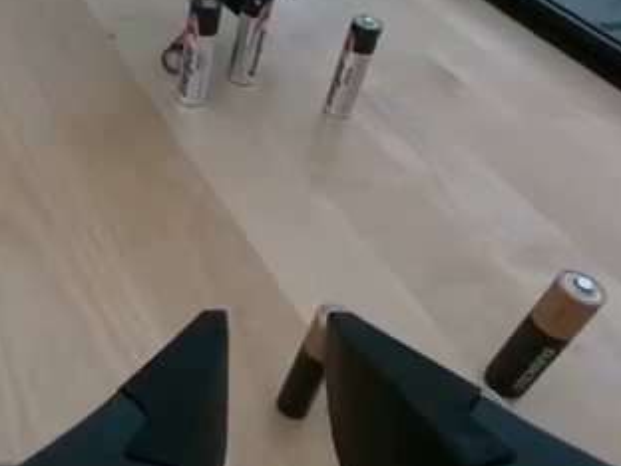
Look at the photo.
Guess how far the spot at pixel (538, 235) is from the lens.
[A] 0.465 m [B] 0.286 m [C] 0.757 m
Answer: [B] 0.286 m
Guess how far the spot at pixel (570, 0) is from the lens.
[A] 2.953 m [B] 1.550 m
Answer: [A] 2.953 m
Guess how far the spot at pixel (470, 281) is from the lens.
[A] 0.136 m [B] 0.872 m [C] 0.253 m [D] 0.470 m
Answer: [C] 0.253 m
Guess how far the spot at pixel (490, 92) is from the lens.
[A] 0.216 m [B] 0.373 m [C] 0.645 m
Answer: [B] 0.373 m
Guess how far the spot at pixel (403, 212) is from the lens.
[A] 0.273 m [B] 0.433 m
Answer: [A] 0.273 m
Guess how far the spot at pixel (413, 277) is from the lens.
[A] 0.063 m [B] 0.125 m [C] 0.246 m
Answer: [C] 0.246 m
